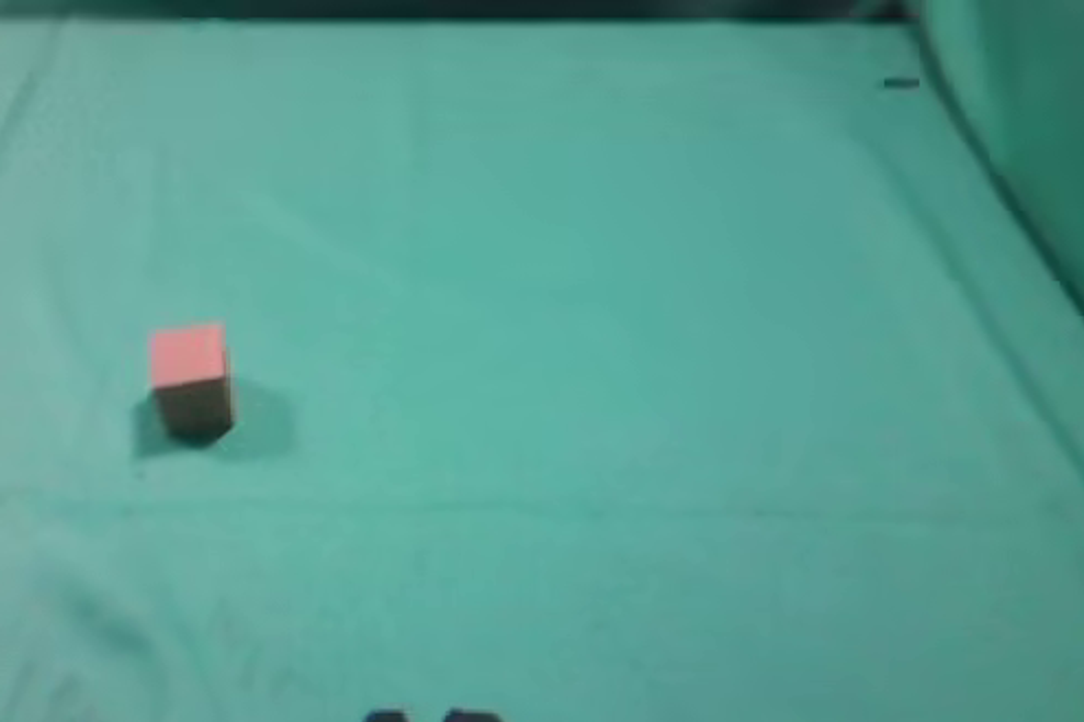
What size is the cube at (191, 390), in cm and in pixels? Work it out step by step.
Real size ≈ 5.3 cm
Edges: (186, 328), (196, 439)
Size in pixels = sqrt((196 - 186)^2 + (439 - 328)^2) = 111 px
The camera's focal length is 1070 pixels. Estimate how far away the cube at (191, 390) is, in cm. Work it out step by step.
Depth = focal length * real size / size in pixels = 1070 * 5.3 / 111 = 51.1 cm
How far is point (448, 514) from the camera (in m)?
0.455
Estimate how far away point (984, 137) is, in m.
0.623
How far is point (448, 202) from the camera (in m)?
0.623
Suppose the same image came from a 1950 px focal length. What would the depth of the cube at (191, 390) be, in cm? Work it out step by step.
Depth = focal length * real size / size in pixels = 1950 * 5.3 / 111 = 93.1 cm
